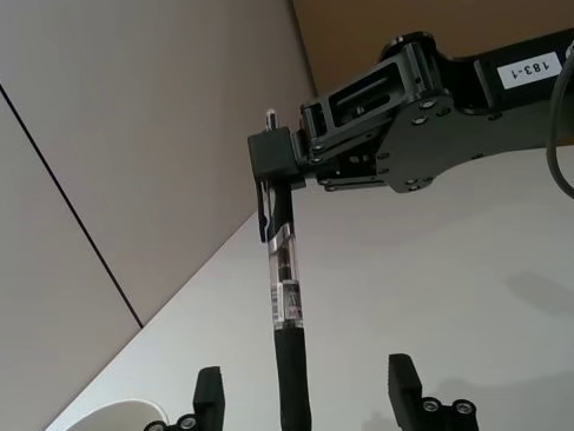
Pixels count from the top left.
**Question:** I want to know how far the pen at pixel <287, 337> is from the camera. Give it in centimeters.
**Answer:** ~17.5 cm

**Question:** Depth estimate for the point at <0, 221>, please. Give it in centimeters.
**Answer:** ~43.5 cm

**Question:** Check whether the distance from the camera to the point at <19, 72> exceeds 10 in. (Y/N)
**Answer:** Y

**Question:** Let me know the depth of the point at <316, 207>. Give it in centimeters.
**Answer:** ~72.9 cm

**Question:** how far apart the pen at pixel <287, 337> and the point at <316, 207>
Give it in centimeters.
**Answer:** ~55.9 cm

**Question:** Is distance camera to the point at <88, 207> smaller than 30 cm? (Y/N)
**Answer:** N

